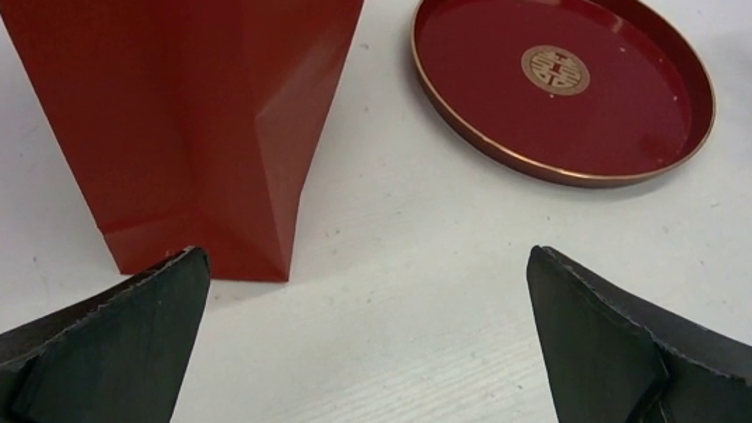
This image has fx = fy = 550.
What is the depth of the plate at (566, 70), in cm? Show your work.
Physical size ≈ 29.8 cm
Edges: (414, 17), (707, 134)
Apparent size = sqrt((707 - 414)^2 + (134 - 17)^2) = 315 px
Depth = focal length * physical size / apparent size = 550 * 29.8 / 315 = 52.0 cm
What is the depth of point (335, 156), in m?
0.448
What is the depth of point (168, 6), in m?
0.229
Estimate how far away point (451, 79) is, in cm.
51.9
